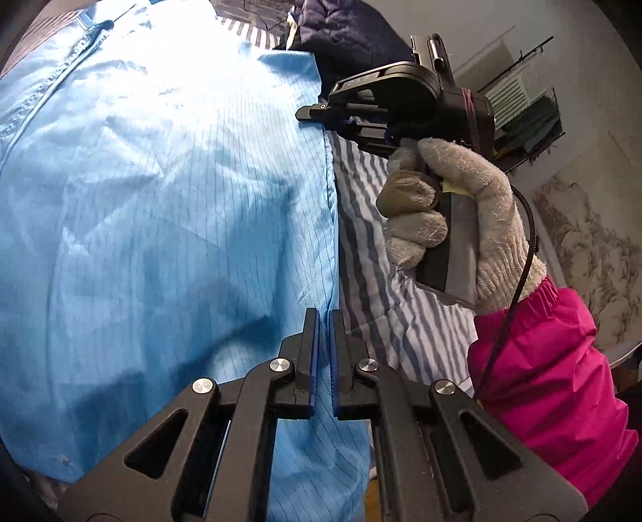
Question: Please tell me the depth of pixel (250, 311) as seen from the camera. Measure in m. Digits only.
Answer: 0.135

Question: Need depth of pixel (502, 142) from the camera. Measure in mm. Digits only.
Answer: 1856

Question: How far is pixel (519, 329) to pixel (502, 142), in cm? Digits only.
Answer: 276.0

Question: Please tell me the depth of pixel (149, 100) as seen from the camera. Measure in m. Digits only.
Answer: 0.144

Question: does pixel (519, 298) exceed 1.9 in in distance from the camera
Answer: yes

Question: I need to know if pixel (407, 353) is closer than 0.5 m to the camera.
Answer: yes

